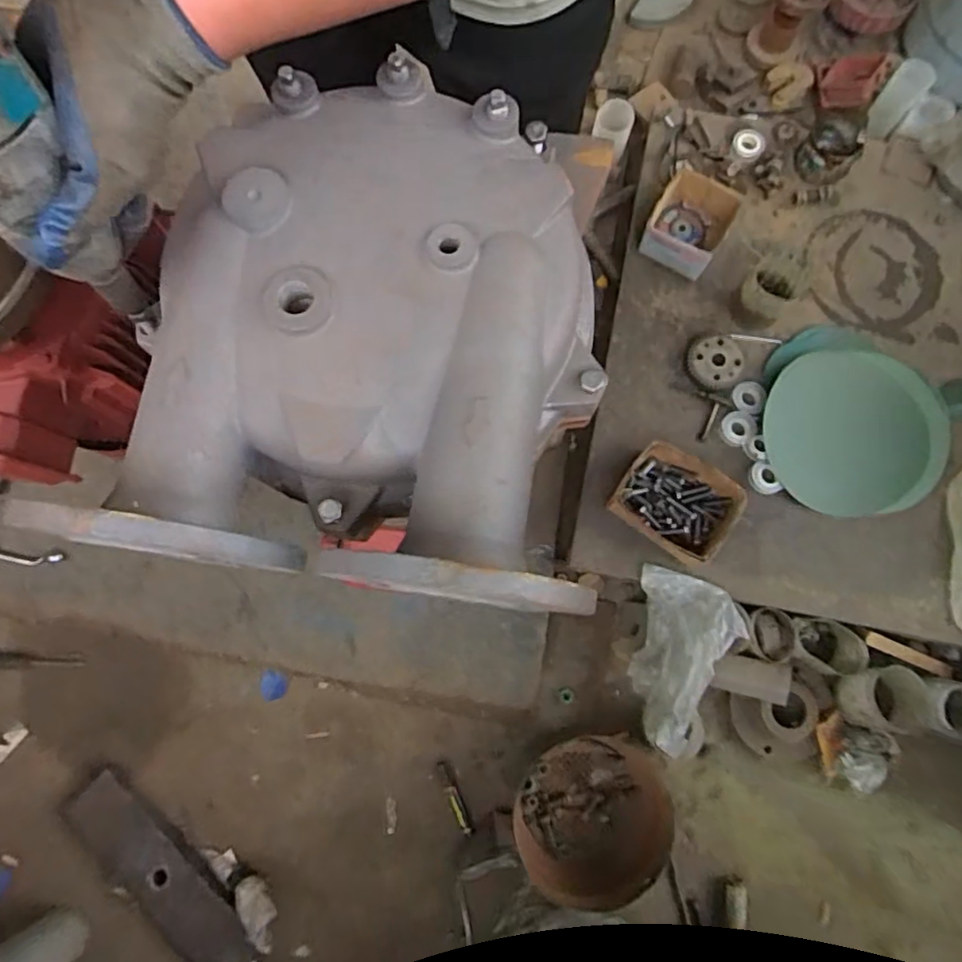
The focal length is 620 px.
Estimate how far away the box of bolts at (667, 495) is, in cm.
103.0
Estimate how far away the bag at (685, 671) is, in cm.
106.1
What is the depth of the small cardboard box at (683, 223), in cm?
114.4
